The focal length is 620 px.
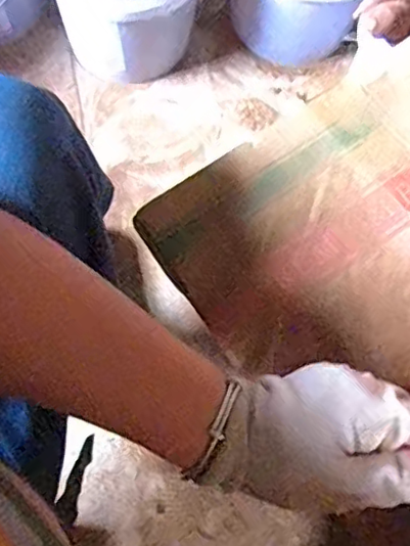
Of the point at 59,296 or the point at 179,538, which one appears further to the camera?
the point at 179,538

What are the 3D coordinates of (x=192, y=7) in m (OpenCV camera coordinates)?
(-0.019, -0.365, 0.844)

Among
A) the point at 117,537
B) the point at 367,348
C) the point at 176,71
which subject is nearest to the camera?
the point at 367,348

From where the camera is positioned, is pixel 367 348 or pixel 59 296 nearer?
pixel 59 296

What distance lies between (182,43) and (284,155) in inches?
17.24

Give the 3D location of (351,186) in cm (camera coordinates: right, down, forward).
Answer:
(11.1, -6.7, 49.0)

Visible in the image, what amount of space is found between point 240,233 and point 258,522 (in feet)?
1.322

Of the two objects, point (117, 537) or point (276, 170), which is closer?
point (276, 170)

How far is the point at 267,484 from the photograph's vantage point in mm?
322

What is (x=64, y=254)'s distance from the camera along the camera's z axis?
313 millimetres

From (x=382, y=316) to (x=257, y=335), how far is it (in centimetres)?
9.3

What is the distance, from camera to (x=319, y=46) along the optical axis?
0.854 metres

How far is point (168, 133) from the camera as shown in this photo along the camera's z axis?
85.2 centimetres

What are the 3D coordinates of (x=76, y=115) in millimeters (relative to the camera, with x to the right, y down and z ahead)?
(-179, -218, 833)

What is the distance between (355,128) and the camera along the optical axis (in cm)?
50.4

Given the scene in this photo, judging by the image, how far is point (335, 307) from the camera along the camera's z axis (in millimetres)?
468

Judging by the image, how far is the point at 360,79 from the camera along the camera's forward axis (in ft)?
1.694

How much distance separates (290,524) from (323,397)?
1.495 feet

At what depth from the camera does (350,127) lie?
19.81 inches

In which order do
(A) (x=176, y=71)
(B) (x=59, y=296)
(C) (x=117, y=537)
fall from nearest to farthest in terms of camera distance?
(B) (x=59, y=296)
(C) (x=117, y=537)
(A) (x=176, y=71)

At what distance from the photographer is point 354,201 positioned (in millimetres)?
487

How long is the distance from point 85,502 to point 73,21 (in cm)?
61.7
